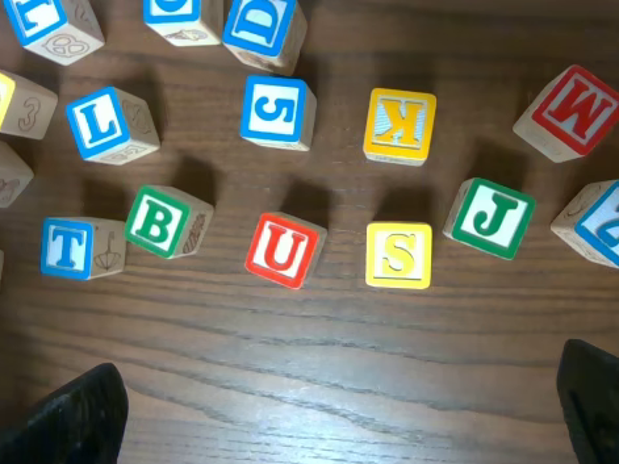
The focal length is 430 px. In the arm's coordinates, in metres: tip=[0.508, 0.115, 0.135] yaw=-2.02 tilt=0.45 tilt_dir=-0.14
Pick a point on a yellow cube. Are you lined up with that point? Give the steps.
Yellow cube: pixel (398, 263)
Spot straight below the gripper: (366, 299)
Error right in the picture ≈ 0.017 m
Error up in the picture ≈ 0.023 m
Picture right, in the arm's axes = (cos(yaw), sin(yaw)) = (cos(-2.02), sin(-2.02)) = (-0.434, -0.901)
Picture up, in the arm's axes = (-sin(yaw), cos(yaw)) = (0.901, -0.434)
Move = error right · picture right + error up · picture up = 0.017 · (-0.434, -0.901) + 0.023 · (0.901, -0.434) = (0.013, -0.025) m
New position = tip + move = (0.508, 0.115) + (0.013, -0.025) = (0.521, 0.090) m
Distance to move = √(0.013² + (-0.025)²) = 0.028 m
Lined up (within 0.02 m)? 0.028 ≥ 0.02, so no
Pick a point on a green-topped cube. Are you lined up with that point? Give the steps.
Green-topped cube: pixel (492, 210)
Spot straight below the gripper: (366, 299)
Error right in the picture ≈ 0.059 m
Error up in the picture ≈ 0.046 m
Picture right, in the arm's axes = (cos(yaw), sin(yaw)) = (cos(-2.02), sin(-2.02)) = (-0.434, -0.901)
Picture up, in the arm's axes = (-sin(yaw), cos(yaw)) = (0.901, -0.434)
Move = error right · picture right + error up · picture up = 0.059 · (-0.434, -0.901) + 0.046 · (0.901, -0.434) = (0.016, -0.073) m
New position = tip + move = (0.508, 0.115) + (0.016, -0.073) = (0.524, 0.042) m
Distance to move = √(0.016² + (-0.073)²) = 0.075 m
Lined up (within 0.02 m)? 0.075 ≥ 0.02, so no
